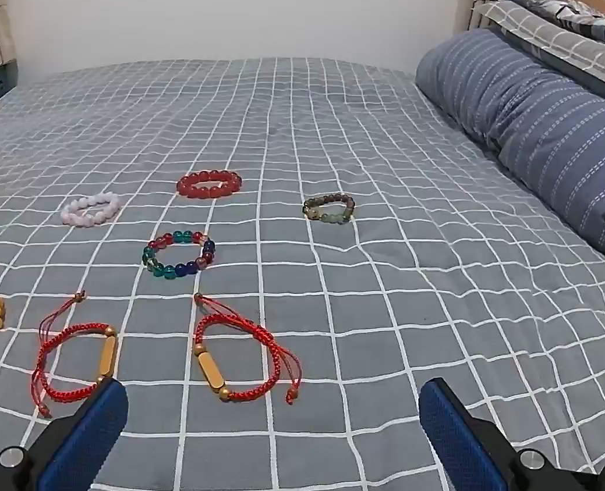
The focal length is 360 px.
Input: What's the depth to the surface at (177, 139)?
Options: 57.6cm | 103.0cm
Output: 57.6cm
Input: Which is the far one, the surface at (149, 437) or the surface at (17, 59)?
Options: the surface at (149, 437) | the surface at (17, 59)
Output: the surface at (17, 59)
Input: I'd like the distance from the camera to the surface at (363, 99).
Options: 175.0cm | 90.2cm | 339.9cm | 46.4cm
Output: 90.2cm
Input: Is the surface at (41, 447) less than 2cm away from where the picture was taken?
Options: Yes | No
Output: No
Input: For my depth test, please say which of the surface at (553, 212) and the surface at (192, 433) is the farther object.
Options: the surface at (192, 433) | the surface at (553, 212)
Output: the surface at (553, 212)
